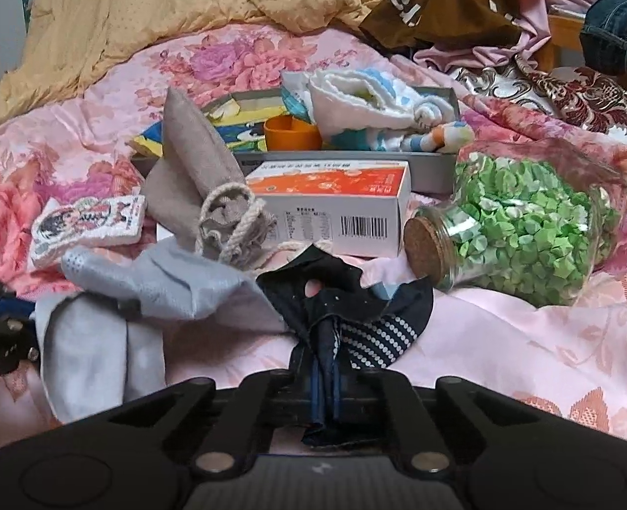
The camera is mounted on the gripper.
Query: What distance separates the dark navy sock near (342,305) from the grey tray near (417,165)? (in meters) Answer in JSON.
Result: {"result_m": 0.174}
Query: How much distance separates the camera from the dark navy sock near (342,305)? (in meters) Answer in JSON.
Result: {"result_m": 0.144}
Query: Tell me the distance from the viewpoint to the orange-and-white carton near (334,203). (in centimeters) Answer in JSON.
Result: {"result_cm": 23.3}
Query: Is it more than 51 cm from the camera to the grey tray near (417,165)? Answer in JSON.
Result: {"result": false}
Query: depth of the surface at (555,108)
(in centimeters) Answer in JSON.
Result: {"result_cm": 32.4}
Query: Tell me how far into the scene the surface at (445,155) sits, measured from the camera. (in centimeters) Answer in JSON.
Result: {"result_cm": 26.4}
